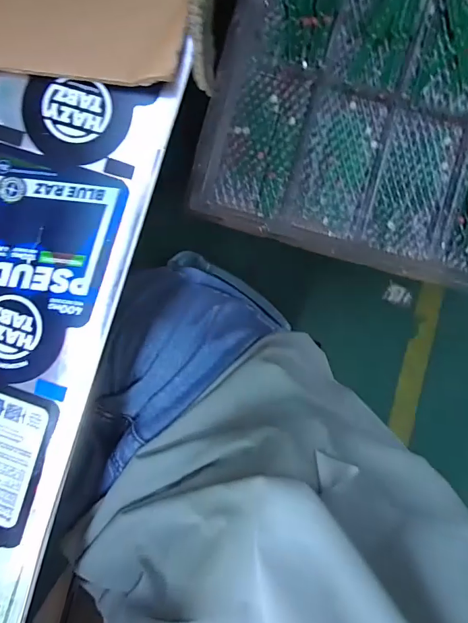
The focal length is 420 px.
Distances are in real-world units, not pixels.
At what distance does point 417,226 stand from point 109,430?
467mm

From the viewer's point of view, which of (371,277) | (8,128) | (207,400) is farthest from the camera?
(371,277)

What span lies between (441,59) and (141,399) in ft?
1.877

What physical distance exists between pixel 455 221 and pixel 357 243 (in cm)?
12.7

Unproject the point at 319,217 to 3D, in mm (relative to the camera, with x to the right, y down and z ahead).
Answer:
(109, -131, 576)

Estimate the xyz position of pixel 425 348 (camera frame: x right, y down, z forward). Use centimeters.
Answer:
(44.2, 7.2, 111.7)

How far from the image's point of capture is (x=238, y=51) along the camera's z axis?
516 millimetres

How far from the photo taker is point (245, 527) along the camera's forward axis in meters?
0.355

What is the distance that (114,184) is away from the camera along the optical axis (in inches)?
9.84

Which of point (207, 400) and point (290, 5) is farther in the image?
point (290, 5)

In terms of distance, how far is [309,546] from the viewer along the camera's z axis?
30.0cm

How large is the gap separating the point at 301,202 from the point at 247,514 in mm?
377

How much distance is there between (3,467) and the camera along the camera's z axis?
266 mm

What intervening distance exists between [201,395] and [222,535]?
0.118 metres

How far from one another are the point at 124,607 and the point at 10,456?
242mm

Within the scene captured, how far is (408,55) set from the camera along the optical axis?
1.808 ft

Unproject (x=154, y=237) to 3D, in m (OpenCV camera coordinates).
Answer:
(-0.207, -0.196, 1.040)

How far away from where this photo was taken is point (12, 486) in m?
0.269

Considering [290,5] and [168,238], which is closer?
[290,5]

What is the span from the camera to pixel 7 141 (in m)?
0.235

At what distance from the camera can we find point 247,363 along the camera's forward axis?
17.74 inches

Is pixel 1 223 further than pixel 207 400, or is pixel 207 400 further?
pixel 207 400

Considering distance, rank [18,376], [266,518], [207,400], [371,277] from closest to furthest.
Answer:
[18,376] < [266,518] < [207,400] < [371,277]
